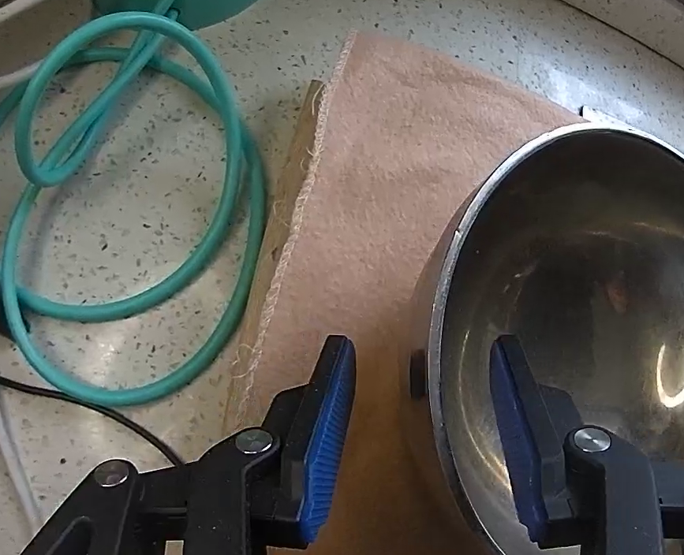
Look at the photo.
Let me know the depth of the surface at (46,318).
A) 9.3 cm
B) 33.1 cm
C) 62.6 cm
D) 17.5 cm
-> D
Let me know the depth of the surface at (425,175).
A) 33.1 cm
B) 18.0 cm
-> B
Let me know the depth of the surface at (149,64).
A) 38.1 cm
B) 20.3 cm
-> B
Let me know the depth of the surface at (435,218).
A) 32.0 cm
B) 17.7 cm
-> B
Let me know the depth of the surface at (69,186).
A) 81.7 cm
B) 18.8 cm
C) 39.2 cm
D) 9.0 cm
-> B
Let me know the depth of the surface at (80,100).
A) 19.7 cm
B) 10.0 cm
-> A
